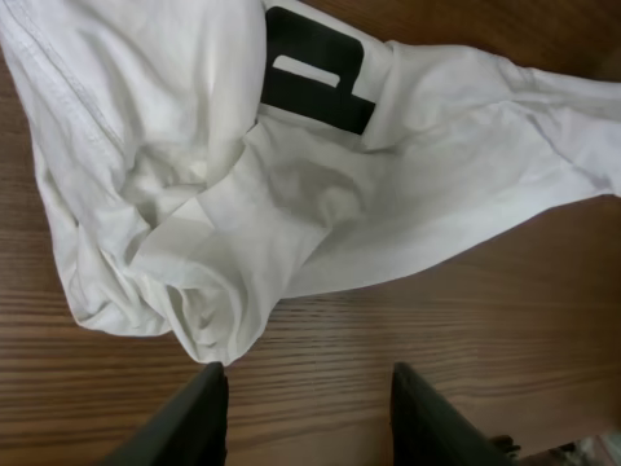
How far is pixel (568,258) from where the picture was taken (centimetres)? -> around 46.1 centimetres
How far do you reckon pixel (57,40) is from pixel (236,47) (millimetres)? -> around 75 millimetres
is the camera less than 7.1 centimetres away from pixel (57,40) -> no
